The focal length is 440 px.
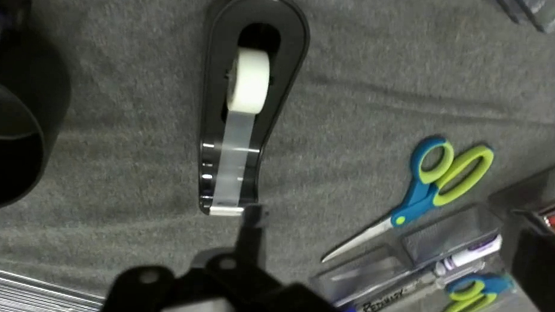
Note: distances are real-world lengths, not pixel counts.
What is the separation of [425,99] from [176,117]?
8.61 inches

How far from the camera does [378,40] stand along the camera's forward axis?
356 mm

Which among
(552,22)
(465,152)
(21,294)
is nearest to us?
(552,22)

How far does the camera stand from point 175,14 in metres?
0.316

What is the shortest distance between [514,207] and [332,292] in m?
0.231

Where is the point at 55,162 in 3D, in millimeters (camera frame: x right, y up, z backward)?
(-170, -6, -351)

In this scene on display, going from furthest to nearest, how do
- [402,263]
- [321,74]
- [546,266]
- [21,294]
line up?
[402,263] > [21,294] > [321,74] > [546,266]

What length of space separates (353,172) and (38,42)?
0.893 feet

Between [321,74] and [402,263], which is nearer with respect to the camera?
[321,74]

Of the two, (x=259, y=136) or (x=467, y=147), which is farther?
(x=467, y=147)

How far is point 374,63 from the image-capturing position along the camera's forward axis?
1.199 ft

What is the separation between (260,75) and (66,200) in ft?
0.655

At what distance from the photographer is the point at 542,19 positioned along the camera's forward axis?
0.876 ft

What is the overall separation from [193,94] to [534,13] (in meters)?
0.246

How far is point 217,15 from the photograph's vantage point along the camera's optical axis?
266 millimetres

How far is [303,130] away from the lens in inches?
15.15

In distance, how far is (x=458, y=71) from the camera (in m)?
0.387

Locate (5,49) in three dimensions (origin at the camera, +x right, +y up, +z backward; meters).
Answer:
(-0.142, 0.055, -0.244)

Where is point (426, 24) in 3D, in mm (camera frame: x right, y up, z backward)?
(122, 108, -357)

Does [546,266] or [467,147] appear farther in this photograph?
[467,147]

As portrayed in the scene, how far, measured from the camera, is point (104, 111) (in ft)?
1.116

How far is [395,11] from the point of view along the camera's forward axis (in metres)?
0.346

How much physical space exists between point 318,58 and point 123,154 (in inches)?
6.83
